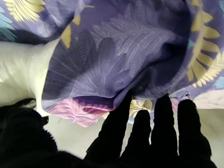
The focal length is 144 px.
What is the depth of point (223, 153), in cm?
60.1
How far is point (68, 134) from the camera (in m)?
0.74
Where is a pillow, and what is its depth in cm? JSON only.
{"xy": [0, 69], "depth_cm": 19.9}
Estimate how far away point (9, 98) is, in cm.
20.6
